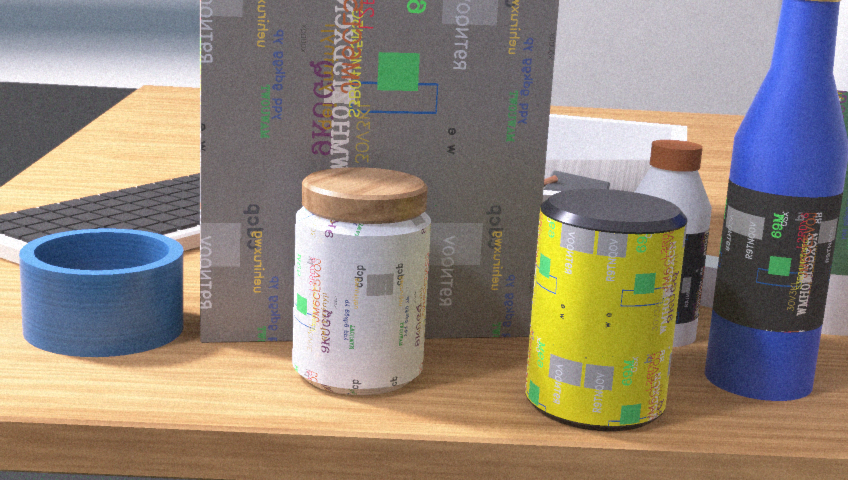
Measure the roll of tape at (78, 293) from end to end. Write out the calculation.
Physical span ~ 8.9 cm
Opposite edges: (21, 293), (183, 293)
Span in pixels = 183 - 21 = 162 px
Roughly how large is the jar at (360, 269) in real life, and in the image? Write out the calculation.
Physical span ~ 12.2 cm
Opposite edges: (354, 394), (366, 168)
Span in pixels = sqrt((366 - 354)**2 + (394 - 168)**2) = 226 px
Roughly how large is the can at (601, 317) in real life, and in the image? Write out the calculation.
Physical span ~ 12.5 cm
Opposite edges: (589, 429), (616, 190)
Span in pixels = sqrt((616 - 589)**2 + (429 - 190)**2) = 241 px
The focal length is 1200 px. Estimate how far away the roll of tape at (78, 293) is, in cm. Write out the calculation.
Depth = focal length * physical span / span in pixels = 1200 * 8.9 / 162 = 65.9 cm
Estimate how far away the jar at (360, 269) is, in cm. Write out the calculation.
Depth = focal length * physical span / span in pixels = 1200 * 12.2 / 226 = 64.8 cm
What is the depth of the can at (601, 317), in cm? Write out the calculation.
Depth = focal length * physical span / span in pixels = 1200 * 12.5 / 241 = 62.2 cm
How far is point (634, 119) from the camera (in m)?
1.489
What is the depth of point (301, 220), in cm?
62.3
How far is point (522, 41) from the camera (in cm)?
67.8
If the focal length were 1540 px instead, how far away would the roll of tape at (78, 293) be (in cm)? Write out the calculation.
Depth = focal length * physical span / span in pixels = 1540 * 8.9 / 162 = 84.6 cm
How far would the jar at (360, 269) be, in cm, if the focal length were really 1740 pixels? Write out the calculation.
Depth = focal length * physical span / span in pixels = 1740 * 12.2 / 226 = 93.9 cm
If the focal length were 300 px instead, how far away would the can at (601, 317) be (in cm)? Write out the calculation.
Depth = focal length * physical span / span in pixels = 300 * 12.5 / 241 = 15.6 cm
